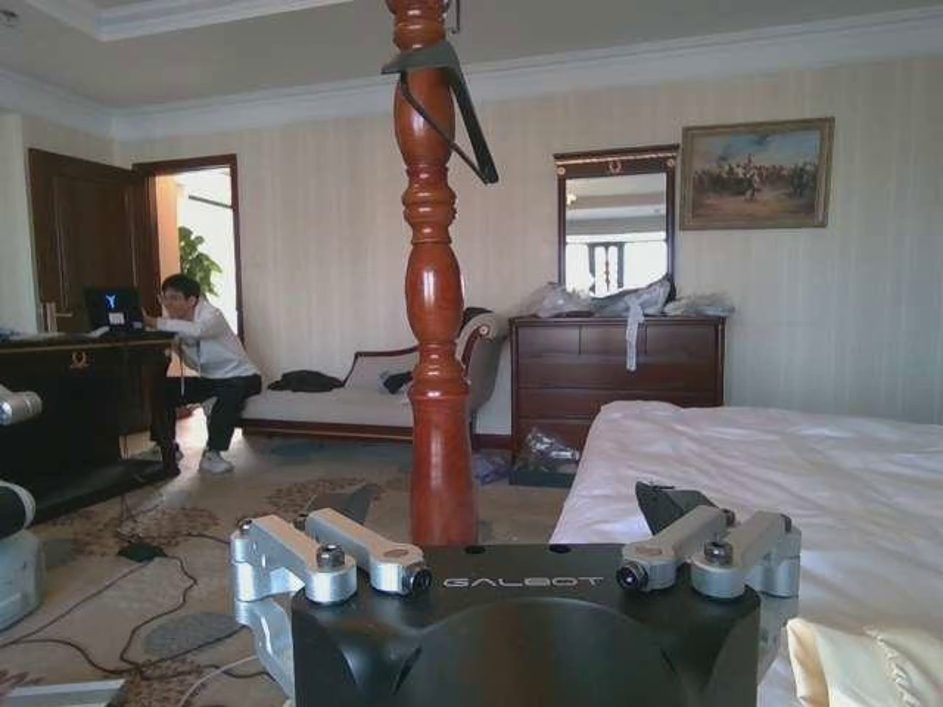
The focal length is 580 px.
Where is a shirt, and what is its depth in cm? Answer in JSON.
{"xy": [211, 349], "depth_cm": 352.7}
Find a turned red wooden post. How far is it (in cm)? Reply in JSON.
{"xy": [444, 511], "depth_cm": 79.5}
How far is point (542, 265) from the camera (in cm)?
378.0
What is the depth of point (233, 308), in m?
4.613
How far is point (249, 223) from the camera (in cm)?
431.9
